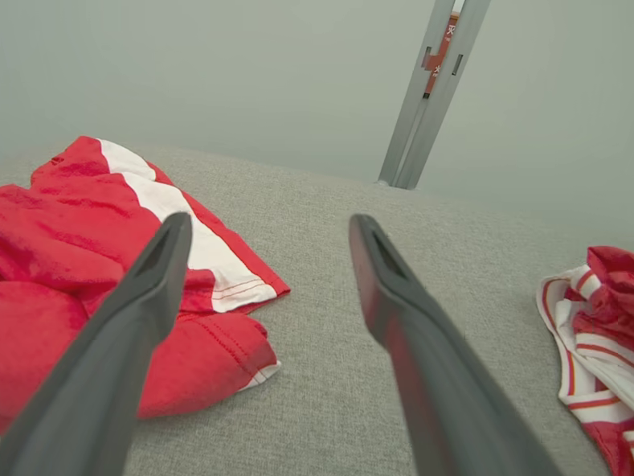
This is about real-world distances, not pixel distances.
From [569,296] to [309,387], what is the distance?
210 mm

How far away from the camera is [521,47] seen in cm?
68.8

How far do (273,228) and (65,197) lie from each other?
0.172 meters

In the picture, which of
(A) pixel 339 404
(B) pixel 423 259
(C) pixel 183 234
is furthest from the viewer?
(B) pixel 423 259

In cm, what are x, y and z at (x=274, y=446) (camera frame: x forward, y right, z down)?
(20.9, -2.2, 10.7)

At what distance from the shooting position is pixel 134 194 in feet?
0.993

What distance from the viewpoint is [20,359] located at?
16.3 cm

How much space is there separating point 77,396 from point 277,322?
0.213m

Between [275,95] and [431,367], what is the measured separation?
0.724 m

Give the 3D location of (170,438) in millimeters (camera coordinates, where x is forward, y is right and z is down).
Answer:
(198, -74, 102)

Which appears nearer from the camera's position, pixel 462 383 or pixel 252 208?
pixel 462 383

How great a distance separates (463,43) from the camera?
26.86 inches

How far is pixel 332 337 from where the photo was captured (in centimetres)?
26.9

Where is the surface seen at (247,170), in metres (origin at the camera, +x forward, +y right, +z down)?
(0.456, -0.081, -0.081)

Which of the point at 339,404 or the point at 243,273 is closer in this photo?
the point at 339,404

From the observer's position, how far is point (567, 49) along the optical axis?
2.270 ft

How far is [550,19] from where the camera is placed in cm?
66.5

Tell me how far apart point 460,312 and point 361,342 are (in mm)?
92

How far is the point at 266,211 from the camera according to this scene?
37.3 cm

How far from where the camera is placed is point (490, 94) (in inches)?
28.83

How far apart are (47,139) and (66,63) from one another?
0.586ft

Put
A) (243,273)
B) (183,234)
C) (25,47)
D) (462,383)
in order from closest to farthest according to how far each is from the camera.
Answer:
(462,383), (183,234), (243,273), (25,47)

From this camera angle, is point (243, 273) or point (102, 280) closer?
point (102, 280)
